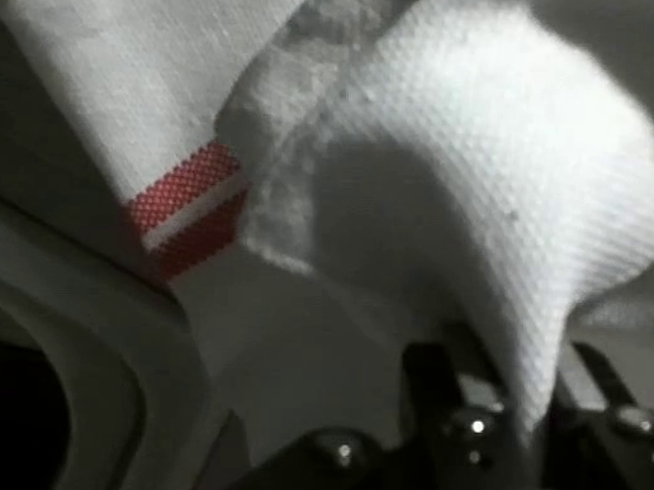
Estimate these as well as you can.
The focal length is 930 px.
Query: delta depth pixel (56, 242) vs the white towel at pixel (512, 138) in m? A rough figure will do.
Result: That's about 0.13 m.
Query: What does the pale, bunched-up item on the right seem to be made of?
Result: It seems to be made of a woven, textured cloth.
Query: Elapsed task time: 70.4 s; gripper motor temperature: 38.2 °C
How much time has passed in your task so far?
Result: 70.4 s
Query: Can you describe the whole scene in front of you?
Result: Your dark gripper is at the bottom of the view, with white textured fabric bunched up at its fingers. Another stretch of white cloth with red stripes lies to the left, and a pale, curved object with a dark opening is in the lower left corner.
Query: What's the 3D distance pixel (56, 242) to pixel (436, 261) in m? A rough figure will do.
Result: It's about 0.15 m.
Query: depth check: pixel (6, 57) vs pixel (436, 261), which is farther
Result: My answer is pixel (6, 57).
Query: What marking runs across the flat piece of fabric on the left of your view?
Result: Two red stripes
Query: Straight-line distance, pixel (6, 57) to the white towel at pixel (512, 138) in m? A rough figure will do.
Result: 0.16 m or so.
